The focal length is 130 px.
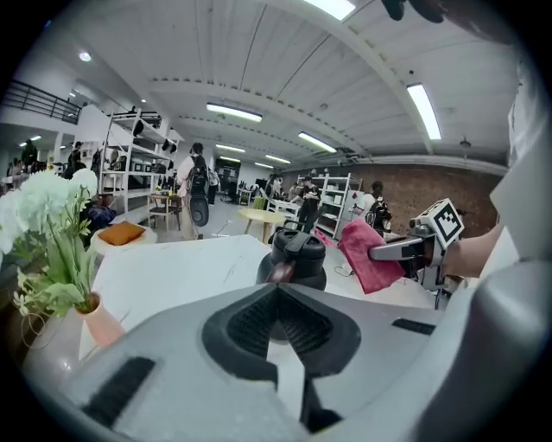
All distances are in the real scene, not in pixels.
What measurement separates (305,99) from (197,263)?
3.037 metres

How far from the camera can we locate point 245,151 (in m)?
5.260

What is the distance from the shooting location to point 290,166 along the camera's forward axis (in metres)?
5.544

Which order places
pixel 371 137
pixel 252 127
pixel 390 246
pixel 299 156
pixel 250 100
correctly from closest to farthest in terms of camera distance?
pixel 390 246 → pixel 250 100 → pixel 371 137 → pixel 252 127 → pixel 299 156

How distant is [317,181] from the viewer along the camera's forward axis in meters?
5.071

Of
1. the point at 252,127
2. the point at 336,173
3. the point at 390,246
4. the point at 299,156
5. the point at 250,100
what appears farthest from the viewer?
the point at 299,156

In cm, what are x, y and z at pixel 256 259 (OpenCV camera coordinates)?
(-8.5, 16.3, 54.4)

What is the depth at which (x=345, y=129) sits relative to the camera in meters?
2.594

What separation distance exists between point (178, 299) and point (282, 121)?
3.932 m

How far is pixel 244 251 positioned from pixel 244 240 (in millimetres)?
113

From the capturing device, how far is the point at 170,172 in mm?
2810

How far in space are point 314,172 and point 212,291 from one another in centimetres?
545.8

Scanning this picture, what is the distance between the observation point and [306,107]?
220.1 centimetres

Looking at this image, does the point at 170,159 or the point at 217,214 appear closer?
the point at 170,159

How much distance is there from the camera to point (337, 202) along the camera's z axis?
3.906m

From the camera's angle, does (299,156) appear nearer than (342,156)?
No

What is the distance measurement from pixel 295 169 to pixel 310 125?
300.0cm

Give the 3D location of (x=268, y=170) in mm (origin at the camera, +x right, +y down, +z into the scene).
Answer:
(-339, -2190, 5459)

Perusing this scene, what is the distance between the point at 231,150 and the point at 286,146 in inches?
93.39

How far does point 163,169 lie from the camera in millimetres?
2598

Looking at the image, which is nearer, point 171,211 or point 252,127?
point 171,211

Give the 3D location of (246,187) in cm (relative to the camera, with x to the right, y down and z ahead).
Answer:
(-129.8, -149.1, 557.8)

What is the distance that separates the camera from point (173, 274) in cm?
32.6
